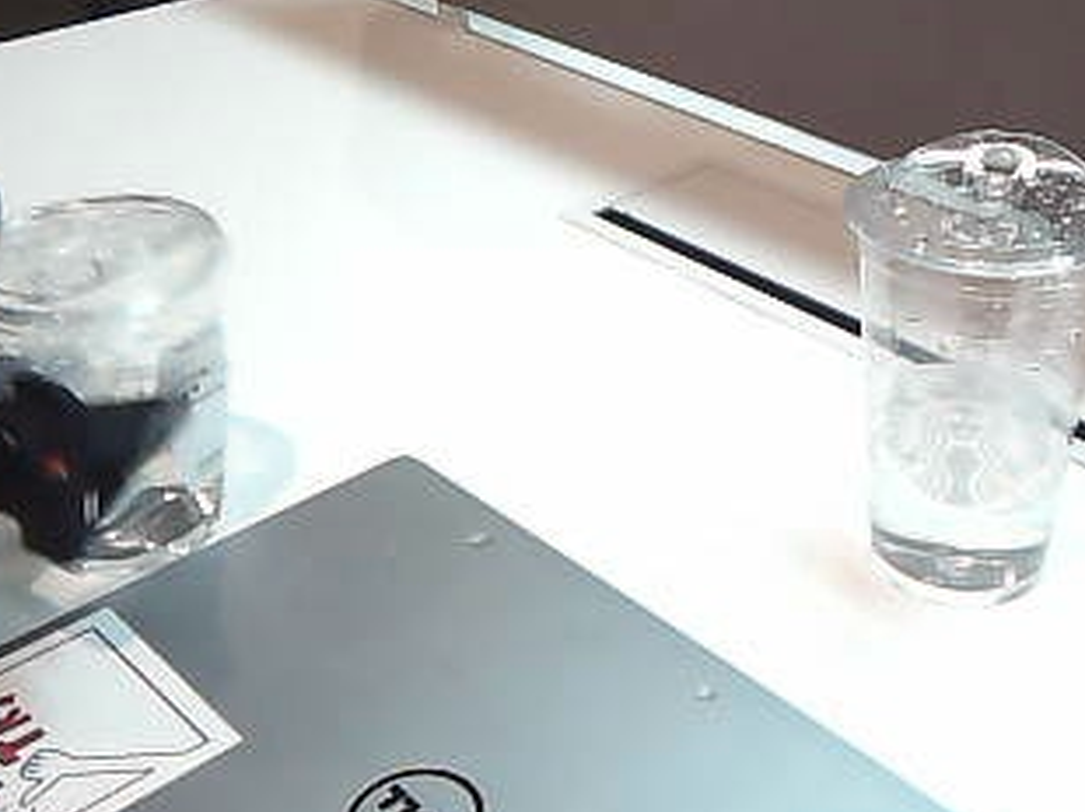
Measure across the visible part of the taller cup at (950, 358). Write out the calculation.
True size ≈ 16.0 cm
Opposite edges: (891, 564), (1015, 134)
Apparent size = √((1015 - 891)² + (564 - 134)²) = 448 px
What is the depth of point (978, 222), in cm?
51.4
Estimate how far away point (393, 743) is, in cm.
49.1
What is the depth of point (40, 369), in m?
0.55
